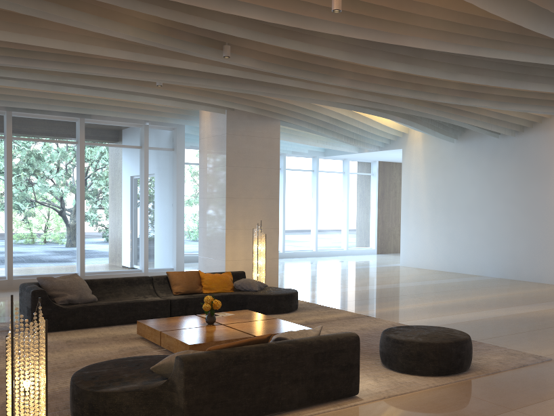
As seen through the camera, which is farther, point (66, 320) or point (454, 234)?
point (454, 234)

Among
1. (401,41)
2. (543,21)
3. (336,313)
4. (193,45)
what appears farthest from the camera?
(336,313)

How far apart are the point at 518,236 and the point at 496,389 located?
9704mm

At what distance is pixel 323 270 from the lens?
16.3 meters

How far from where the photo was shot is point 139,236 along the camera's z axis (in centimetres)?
1378

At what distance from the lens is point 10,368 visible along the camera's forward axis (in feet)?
10.8

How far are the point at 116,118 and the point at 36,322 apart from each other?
33.9 ft

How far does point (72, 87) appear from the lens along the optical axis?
10065mm

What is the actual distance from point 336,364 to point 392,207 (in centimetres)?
1823

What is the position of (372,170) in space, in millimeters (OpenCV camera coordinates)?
(3612, -1414, 22512)

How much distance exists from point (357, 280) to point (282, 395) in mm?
9543

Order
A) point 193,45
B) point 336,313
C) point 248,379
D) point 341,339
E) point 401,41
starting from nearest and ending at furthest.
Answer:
point 248,379
point 341,339
point 401,41
point 193,45
point 336,313

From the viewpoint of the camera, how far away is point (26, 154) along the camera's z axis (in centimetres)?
1254

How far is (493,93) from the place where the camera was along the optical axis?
10074 mm

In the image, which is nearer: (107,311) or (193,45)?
(193,45)

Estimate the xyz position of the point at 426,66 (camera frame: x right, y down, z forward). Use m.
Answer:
(2.00, -1.89, 8.00)

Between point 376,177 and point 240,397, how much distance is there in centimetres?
1843

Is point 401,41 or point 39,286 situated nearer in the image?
point 401,41

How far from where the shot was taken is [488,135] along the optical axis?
14.3m

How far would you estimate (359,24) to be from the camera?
6.31 meters

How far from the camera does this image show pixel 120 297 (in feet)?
29.5

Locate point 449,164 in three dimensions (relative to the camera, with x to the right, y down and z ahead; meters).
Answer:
(4.72, -1.18, 16.24)

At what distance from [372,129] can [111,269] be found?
7690mm
